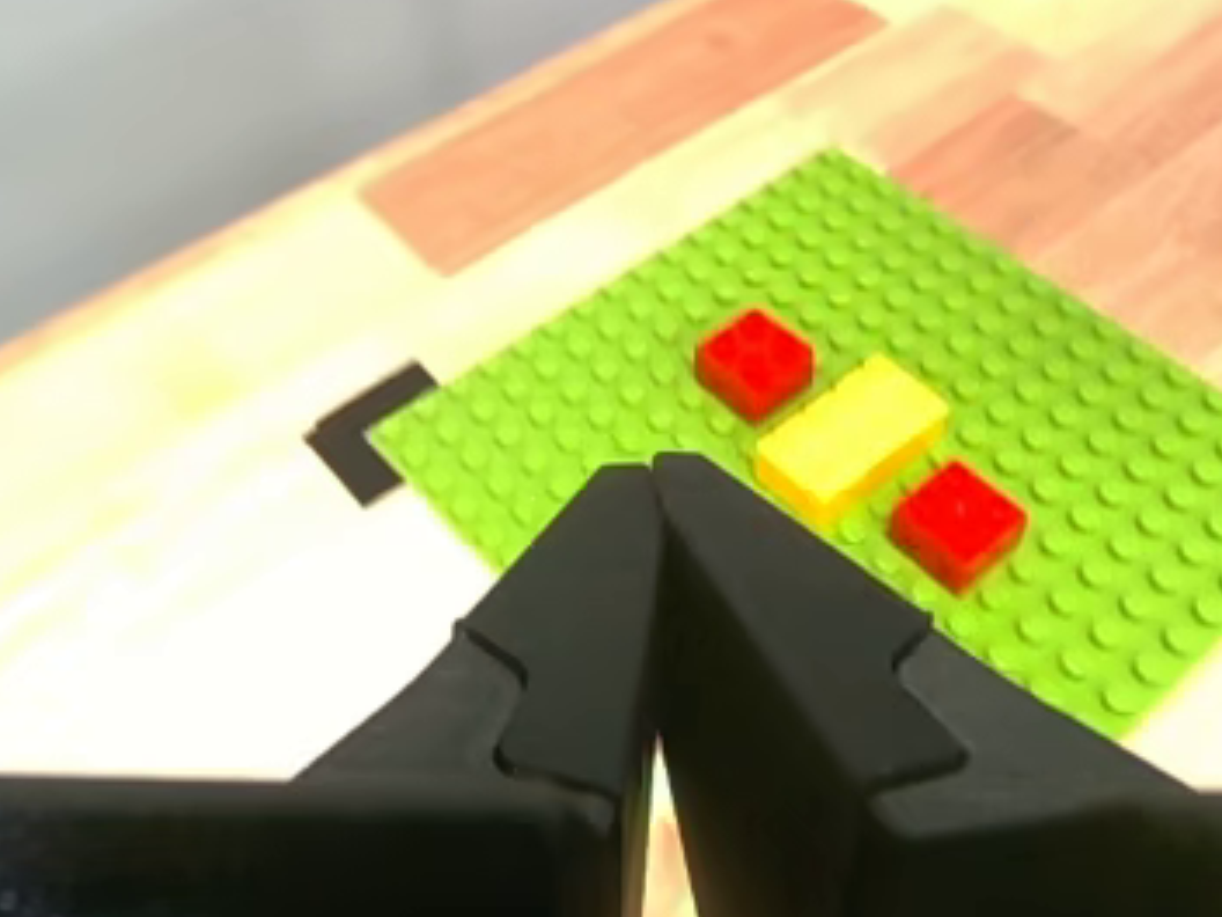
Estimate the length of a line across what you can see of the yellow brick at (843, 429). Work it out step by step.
True span ≈ 3.7 cm
Edge pixels: (819, 398), (883, 481)
Span in pixels = √((883 − 819)² + (481 − 398)²) = 105 px
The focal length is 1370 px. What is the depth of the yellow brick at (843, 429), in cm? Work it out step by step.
Depth = focal length × true span / span in pixels = 1370 × 3.7 / 105 = 48.3 cm
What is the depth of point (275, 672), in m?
0.452
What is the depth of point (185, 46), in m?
1.175
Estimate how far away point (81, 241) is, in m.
1.209
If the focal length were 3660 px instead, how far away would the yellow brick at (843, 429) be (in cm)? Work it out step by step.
Depth = focal length × true span / span in pixels = 3660 × 3.7 / 105 = 129.0 cm
